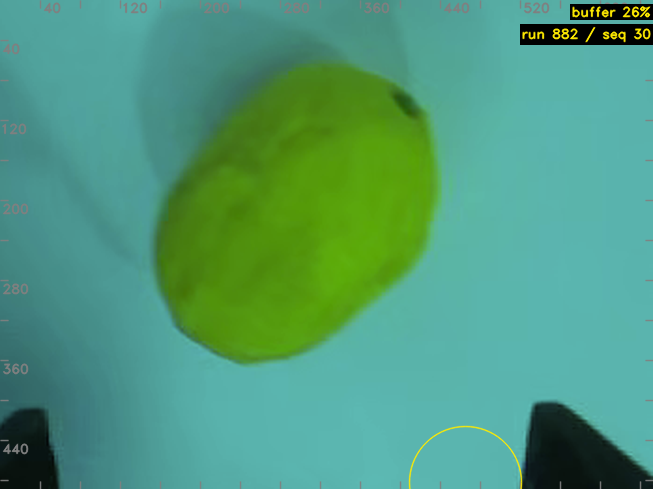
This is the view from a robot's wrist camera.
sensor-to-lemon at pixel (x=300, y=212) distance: 16.6 cm
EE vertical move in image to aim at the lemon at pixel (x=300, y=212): Up
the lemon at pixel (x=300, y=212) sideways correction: 0.4 cm to the right
